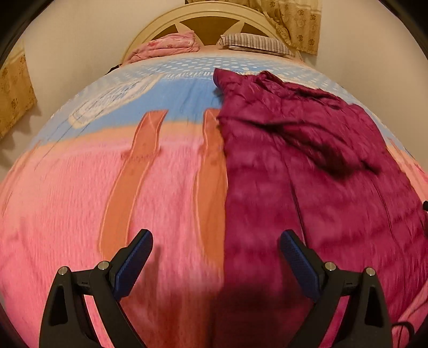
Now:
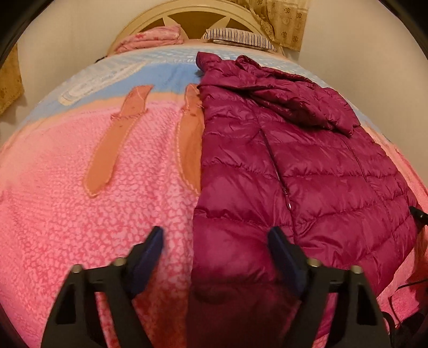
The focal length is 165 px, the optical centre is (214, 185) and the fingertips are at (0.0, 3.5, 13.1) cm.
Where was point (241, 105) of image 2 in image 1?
[269, 148]
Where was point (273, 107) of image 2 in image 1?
[304, 149]
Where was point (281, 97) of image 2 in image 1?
[314, 139]
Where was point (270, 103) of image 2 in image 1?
[301, 143]
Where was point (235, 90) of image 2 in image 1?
[261, 126]
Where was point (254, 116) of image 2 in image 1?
[283, 165]
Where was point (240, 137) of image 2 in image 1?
[268, 203]
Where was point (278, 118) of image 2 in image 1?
[308, 164]
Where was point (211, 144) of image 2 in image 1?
[236, 215]
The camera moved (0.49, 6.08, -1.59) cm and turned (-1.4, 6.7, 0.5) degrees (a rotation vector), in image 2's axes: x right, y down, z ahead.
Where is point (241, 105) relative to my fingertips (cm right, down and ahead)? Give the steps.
Match in image 1: (269, 148)
Lens distortion: too large to triangulate
Estimated depth ≈ 19.5 cm
Right of the camera ≈ 3.4 cm
Down from the camera ≈ -10.4 cm
From the fingertips = (right, down, depth) − fingertips = (3.4, -10.4, 19.5) − (0.0, 3.5, 13.1) = (3.4, -13.9, 6.4) cm
Between the fingers? no
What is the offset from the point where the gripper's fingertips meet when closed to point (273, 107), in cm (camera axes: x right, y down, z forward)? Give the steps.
Match in image 1: (304, 149)
Lens distortion: too large to triangulate
Estimated depth ≈ 21.1 cm
Right of the camera ≈ 8.5 cm
Down from the camera ≈ -11.3 cm
From the fingertips = (right, down, depth) − fingertips = (8.5, -11.3, 21.1) − (0.0, 3.5, 13.1) = (8.5, -14.8, 8.0) cm
Between the fingers? no
